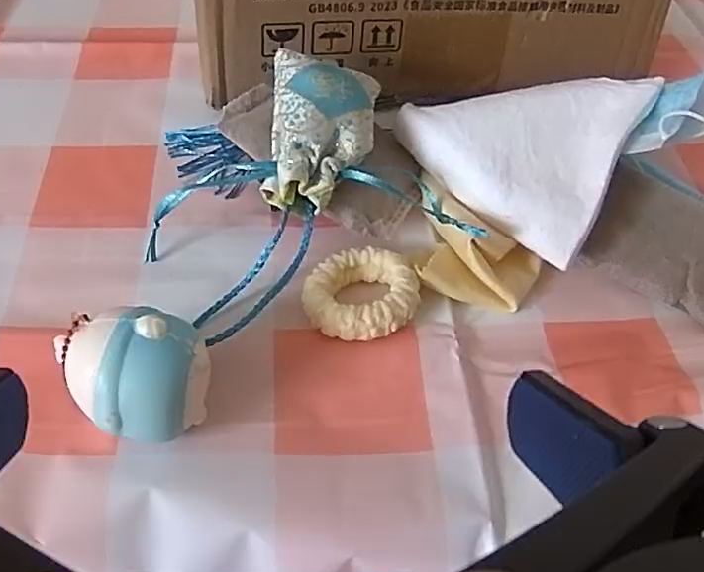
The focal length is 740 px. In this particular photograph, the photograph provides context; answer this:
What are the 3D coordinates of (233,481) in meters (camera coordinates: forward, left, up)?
(0.244, 0.039, -0.067)

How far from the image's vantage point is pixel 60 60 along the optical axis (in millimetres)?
389

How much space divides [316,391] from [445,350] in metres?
0.053

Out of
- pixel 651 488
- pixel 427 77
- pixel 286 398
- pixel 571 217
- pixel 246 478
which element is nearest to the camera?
pixel 651 488

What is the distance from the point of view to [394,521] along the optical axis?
240 millimetres

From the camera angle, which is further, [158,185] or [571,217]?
[158,185]

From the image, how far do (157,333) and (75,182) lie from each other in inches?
5.49

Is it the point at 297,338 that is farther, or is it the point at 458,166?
the point at 458,166

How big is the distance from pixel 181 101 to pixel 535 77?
0.192m

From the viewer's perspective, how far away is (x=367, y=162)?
323mm

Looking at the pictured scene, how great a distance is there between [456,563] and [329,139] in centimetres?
16.9

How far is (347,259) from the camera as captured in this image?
11.79 inches

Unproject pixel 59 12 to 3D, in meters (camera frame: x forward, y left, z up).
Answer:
(0.422, 0.186, 0.174)

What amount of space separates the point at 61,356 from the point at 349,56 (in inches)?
8.03

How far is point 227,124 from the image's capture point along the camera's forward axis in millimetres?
309

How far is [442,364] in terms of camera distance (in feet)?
0.925

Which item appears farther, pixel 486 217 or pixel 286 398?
pixel 486 217

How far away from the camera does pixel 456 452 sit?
10.16 inches

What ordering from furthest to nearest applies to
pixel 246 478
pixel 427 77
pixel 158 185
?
pixel 427 77 → pixel 158 185 → pixel 246 478

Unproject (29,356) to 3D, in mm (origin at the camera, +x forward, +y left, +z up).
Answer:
(270, 125, -30)

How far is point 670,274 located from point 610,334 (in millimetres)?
42

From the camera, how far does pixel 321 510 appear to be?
0.789ft

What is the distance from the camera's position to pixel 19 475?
23.6 cm
